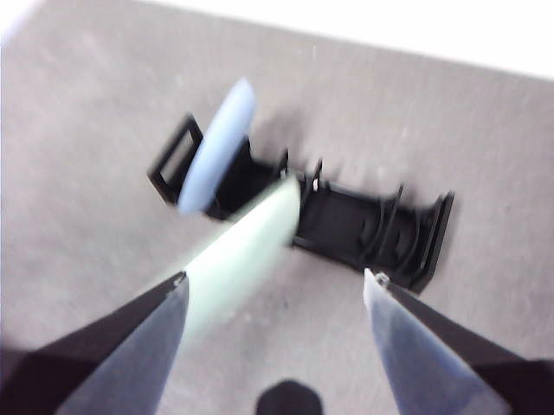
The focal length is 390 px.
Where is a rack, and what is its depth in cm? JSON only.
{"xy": [372, 228], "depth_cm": 55.4}
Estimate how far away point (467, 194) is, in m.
0.59
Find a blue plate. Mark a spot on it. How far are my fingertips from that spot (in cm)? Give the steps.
Where the fingertips would meet: pixel (283, 281), depth ≈ 13.4 cm
Blue plate: pixel (217, 147), depth ≈ 45.2 cm
Forward = object depth − fingertip depth = 45.2 − 13.4 = 31.8 cm
Right of the fingertips ≈ -7.7 cm
Down from the fingertips ≈ -9.4 cm
Total distance = √(forward² + right² + down²) = √(31.8² + (-7.7)² + (-9.4)²) = 34.0 cm
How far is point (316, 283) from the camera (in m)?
0.54
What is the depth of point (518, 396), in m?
0.06
